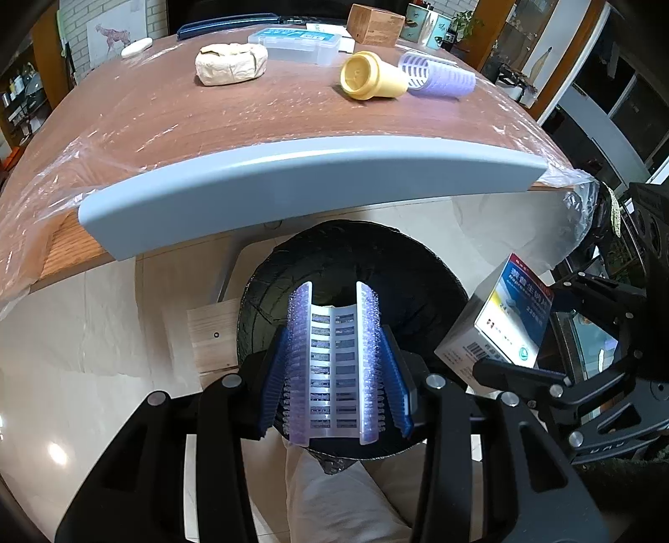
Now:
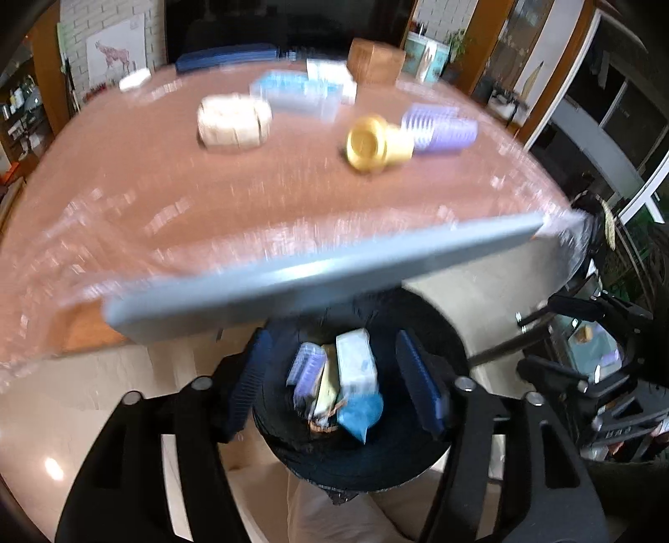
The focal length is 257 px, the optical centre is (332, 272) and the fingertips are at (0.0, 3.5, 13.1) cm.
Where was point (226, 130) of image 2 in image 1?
[221, 66]
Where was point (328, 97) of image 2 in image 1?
[325, 42]
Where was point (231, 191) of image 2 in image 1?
[222, 115]
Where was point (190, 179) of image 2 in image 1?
[184, 110]
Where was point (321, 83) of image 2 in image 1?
[319, 33]
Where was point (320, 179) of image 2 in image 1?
[313, 105]
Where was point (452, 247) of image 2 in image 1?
[443, 157]
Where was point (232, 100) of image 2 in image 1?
[230, 43]
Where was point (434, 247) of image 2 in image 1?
[422, 152]
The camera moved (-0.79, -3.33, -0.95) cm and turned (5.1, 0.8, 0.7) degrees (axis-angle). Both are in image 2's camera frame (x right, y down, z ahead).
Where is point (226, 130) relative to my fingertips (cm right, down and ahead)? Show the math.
Same point in image 1: (221, 66)
Lens distortion: too large to triangulate
Depth ≈ 14.4 cm
Right of the camera ≈ -7.2 cm
Down from the camera ≈ -9.7 cm
From the fingertips = (right, down, depth) − fingertips = (-7.2, -9.7, 14.4) − (0.0, 3.5, 13.1) = (-7.2, -13.2, 1.3) cm
Between the fingers? no
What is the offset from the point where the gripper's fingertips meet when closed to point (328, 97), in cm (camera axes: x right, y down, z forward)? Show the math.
Same point in image 1: (325, 42)
Lens distortion: too large to triangulate
Depth ≈ 17.8 cm
Right of the camera ≈ -0.3 cm
Down from the camera ≈ -14.6 cm
From the fingertips = (right, down, depth) − fingertips = (-0.3, -14.6, 17.8) − (0.0, 3.5, 13.1) = (-0.3, -18.1, 4.7) cm
Between the fingers? no
